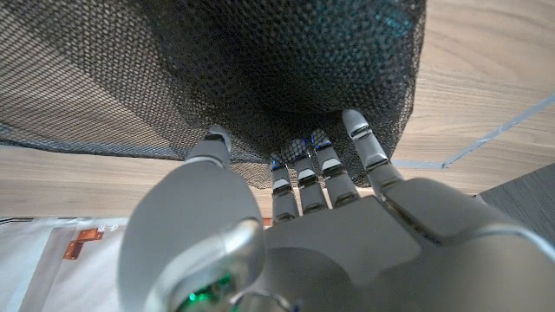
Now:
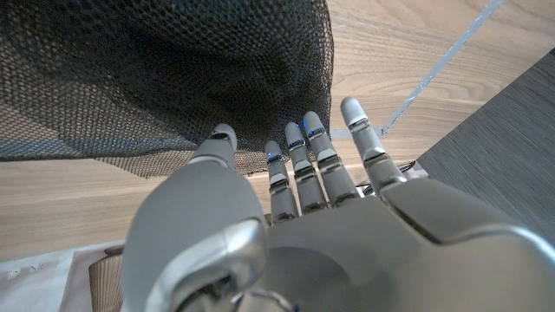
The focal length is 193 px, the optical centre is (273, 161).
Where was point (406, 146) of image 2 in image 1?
[468, 181]
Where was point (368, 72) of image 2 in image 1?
[440, 115]
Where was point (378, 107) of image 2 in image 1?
[443, 144]
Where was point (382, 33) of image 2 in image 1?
[464, 85]
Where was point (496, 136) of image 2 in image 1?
out of view
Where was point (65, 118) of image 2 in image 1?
[179, 134]
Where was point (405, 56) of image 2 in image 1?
[486, 104]
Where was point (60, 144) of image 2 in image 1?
[169, 149]
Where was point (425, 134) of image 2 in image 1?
[494, 172]
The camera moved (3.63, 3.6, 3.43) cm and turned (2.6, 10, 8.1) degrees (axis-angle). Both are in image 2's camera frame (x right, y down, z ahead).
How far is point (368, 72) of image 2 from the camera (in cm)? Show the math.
Match in image 1: (440, 115)
Lens distortion: small, but non-square pixels can throw off triangulation
Depth by eye ≈ 24.1 cm
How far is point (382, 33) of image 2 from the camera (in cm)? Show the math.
Match in image 1: (464, 85)
Lens distortion: small, but non-square pixels can throw off triangulation
Depth by eye ≈ 20.5 cm
